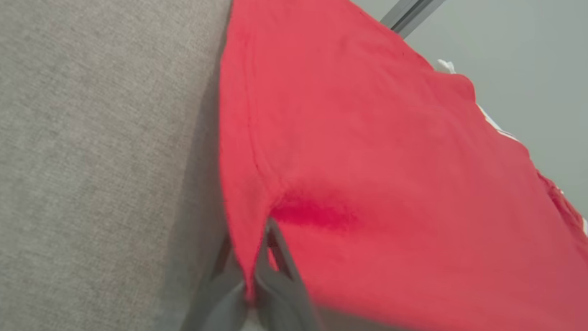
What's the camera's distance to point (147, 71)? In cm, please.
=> Somewhere near 15.5 cm.
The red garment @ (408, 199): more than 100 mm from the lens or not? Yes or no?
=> Yes.
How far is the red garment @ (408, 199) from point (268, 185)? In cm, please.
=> 9.6 cm
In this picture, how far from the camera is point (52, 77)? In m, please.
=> Its depth is about 0.127 m.
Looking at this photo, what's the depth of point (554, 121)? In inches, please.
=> It's 33.9 in away.
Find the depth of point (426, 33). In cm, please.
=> Its depth is about 73.8 cm.
